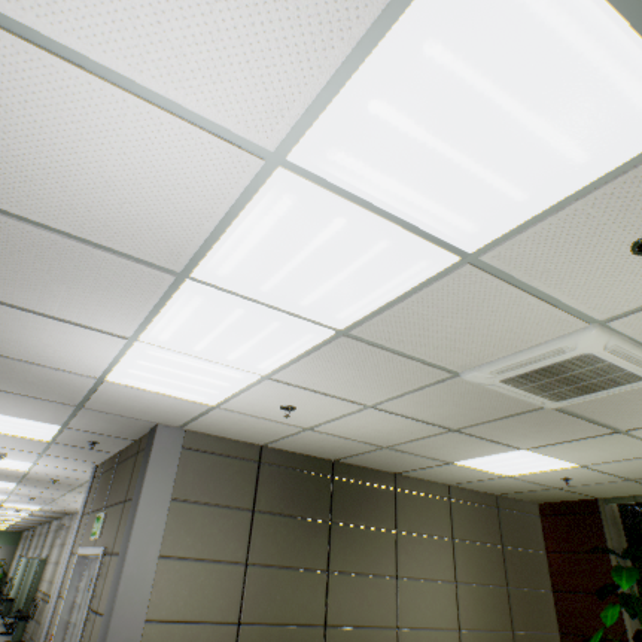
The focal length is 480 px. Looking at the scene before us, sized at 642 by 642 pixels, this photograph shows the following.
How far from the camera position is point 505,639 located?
663cm

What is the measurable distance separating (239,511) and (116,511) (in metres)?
1.42

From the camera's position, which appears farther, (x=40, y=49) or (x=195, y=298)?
(x=195, y=298)

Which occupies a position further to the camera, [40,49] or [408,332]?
[408,332]

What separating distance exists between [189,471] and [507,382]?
133 inches

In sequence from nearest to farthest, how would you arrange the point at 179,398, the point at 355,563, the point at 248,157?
the point at 248,157 < the point at 179,398 < the point at 355,563

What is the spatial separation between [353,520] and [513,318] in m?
4.19

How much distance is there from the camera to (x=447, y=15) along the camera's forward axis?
1.19 metres

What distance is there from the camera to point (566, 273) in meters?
2.20

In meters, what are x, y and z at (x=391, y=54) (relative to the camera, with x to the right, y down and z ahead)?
(0.20, -0.76, 1.30)

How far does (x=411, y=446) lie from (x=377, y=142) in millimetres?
4196

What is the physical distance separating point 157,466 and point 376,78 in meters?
4.53

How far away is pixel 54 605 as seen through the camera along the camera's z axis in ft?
21.8

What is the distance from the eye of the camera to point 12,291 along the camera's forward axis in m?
2.70

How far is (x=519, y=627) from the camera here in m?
6.82

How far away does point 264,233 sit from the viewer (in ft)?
6.81

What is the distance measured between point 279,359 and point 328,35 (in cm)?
236

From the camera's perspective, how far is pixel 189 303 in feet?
8.84

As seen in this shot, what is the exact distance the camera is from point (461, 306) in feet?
8.31

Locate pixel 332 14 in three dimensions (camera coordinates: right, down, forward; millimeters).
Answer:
(32, -822, 1206)

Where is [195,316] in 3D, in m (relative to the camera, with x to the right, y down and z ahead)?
(-0.74, -0.04, 2.84)

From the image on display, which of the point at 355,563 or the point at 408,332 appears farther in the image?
the point at 355,563

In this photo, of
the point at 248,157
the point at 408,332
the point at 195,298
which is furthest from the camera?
the point at 408,332
